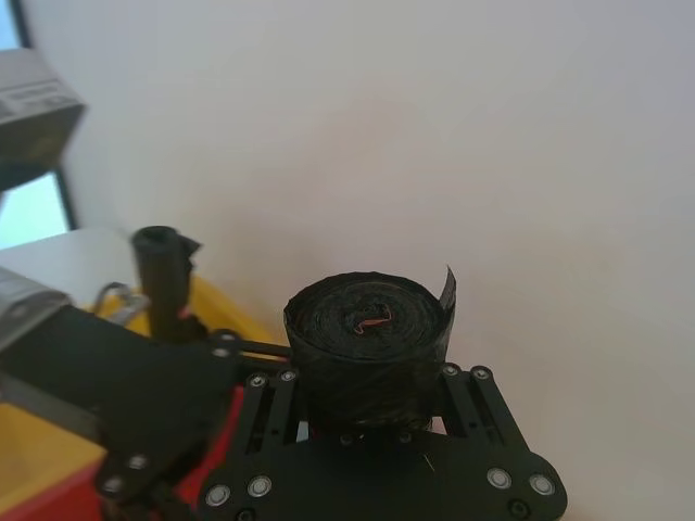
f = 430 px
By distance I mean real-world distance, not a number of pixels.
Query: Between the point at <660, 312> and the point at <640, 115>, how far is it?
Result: ~3.8 in
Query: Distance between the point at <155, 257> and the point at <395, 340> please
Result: Best guess: 11.3 in.
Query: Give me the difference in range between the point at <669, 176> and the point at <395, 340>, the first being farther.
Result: That's about 3.1 in.
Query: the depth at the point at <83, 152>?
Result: Approximately 27.8 in.
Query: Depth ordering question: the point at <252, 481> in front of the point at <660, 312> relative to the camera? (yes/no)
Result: Yes
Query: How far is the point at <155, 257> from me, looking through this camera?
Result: The depth is 13.7 in.
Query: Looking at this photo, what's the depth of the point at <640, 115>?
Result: It's 7.7 in away.
